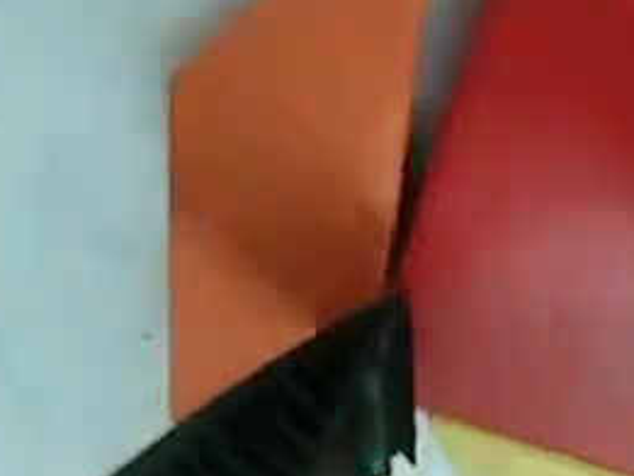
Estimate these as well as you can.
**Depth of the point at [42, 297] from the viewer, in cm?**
Approximately 15.8 cm.

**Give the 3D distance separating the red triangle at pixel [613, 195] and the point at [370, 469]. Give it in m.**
Estimated: 0.041 m.

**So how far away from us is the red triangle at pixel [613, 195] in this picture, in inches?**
Maybe 4.9 in.

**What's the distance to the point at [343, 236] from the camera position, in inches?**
The point at [343, 236] sits about 5.3 in away.

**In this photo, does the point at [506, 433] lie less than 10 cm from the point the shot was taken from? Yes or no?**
No

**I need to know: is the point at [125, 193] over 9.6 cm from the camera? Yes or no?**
Yes

